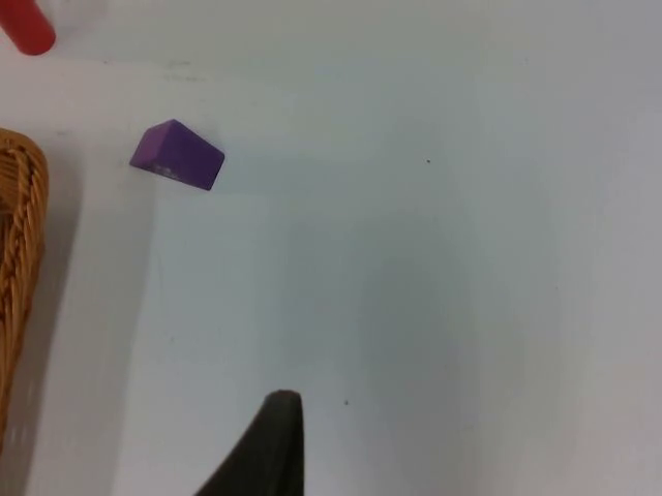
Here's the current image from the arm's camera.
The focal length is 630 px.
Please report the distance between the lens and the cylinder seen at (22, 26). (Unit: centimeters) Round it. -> Around 43 centimeters
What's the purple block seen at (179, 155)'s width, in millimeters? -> Around 35 millimeters
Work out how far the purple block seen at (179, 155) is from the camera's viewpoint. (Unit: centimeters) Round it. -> Around 40 centimeters
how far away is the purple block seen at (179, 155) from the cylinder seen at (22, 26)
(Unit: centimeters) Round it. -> Around 15 centimeters
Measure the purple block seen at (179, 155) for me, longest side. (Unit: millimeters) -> Around 58 millimeters
